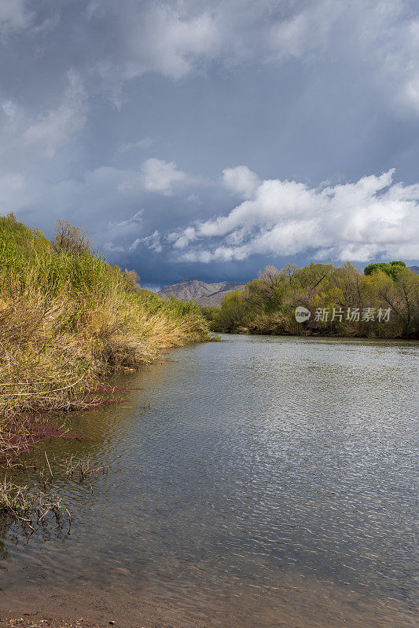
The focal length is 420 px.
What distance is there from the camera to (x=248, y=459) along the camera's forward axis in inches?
162

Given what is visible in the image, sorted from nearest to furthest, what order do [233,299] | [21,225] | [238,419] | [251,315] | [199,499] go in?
[199,499], [238,419], [21,225], [251,315], [233,299]

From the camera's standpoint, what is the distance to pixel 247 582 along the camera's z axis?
2158 mm

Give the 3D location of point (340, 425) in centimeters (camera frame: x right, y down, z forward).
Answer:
(173, 146, 549)

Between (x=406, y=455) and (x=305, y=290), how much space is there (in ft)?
136

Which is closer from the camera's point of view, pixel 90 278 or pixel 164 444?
pixel 164 444

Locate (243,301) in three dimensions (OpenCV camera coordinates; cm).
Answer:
(451, -163, 5569)

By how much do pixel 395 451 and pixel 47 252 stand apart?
7.84m

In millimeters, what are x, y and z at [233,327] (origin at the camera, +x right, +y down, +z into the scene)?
(3082, 1740, 52750)

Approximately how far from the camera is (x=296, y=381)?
9.31m

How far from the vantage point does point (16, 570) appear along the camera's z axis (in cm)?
220

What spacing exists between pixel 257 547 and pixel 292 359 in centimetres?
1224

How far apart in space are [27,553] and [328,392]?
6519mm

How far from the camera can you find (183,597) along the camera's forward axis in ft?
6.64

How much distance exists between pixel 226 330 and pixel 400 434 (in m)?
49.8

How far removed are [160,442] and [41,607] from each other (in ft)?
8.93

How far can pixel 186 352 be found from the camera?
18109mm

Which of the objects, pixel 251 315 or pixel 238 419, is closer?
pixel 238 419

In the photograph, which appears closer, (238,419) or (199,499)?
(199,499)

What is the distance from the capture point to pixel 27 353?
516cm

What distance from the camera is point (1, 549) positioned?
94.2 inches

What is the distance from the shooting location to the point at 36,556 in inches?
91.7

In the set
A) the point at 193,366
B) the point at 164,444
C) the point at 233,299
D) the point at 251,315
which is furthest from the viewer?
the point at 233,299
